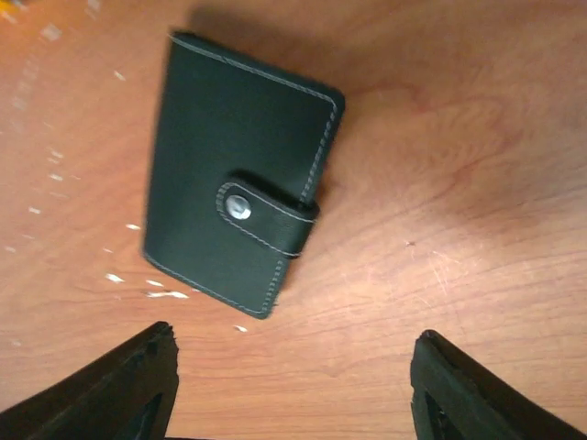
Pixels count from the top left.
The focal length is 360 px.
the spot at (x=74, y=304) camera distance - 26.2 centimeters
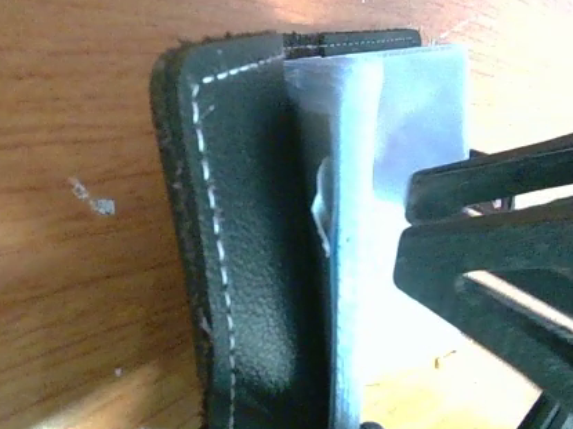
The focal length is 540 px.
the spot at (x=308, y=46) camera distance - 13.9 centimeters
